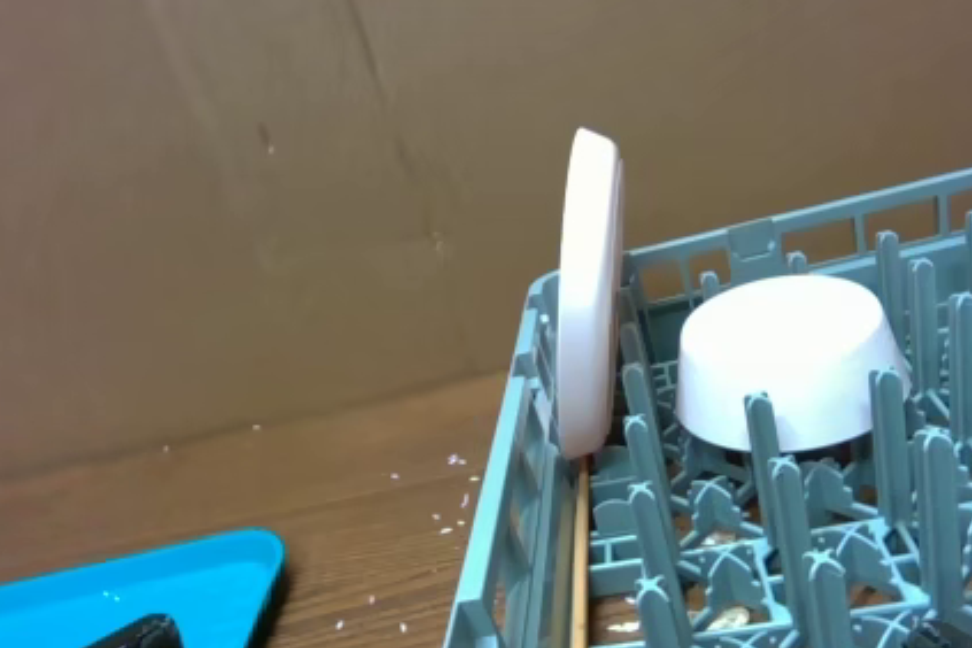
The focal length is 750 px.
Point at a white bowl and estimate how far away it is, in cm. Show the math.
Position in the image: (789, 338)
Opposite edges: (679, 364), (906, 364)
Size in the image = 906 - 679 = 227 px
Physical size ≈ 10.5 cm
Distance from the camera = focal length × physical size / size in the image = 750 × 10.5 / 227 = 34.7 cm
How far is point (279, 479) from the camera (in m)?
0.580
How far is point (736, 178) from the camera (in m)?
0.555
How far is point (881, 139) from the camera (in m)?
0.533
